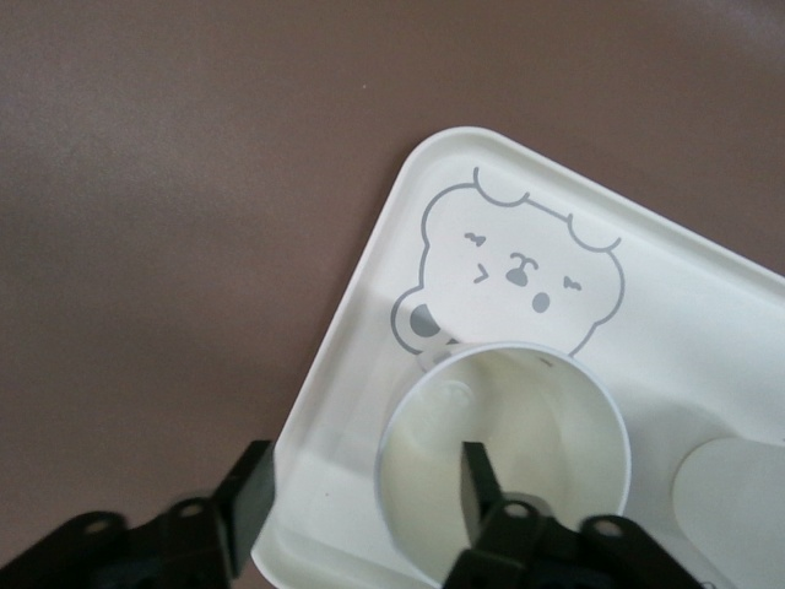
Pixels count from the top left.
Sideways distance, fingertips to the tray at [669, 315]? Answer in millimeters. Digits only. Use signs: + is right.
+142
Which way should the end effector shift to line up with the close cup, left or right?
right
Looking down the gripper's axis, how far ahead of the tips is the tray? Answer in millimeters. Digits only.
69
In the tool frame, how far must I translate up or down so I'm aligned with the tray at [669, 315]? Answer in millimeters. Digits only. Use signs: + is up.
+49
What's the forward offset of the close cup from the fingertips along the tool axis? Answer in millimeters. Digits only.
29
